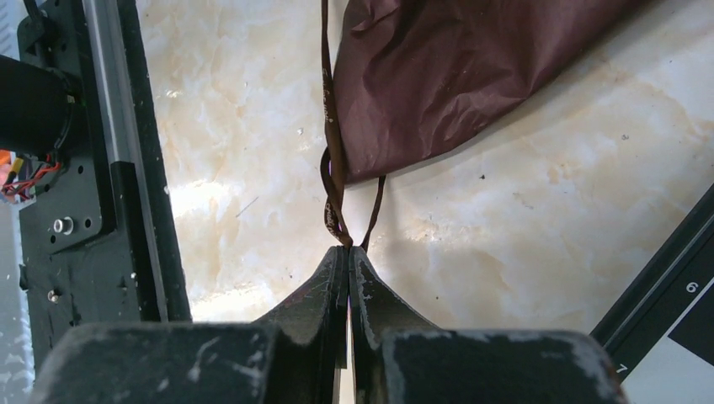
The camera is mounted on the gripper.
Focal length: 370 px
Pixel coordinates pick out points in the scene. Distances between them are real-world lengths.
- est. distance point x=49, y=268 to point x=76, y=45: 17.0 cm
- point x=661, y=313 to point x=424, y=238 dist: 8.9 cm
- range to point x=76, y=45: 27.0 cm
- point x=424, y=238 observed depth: 17.2 cm
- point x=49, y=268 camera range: 27.3 cm
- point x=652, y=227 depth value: 13.7 cm
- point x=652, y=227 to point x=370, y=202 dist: 11.6 cm
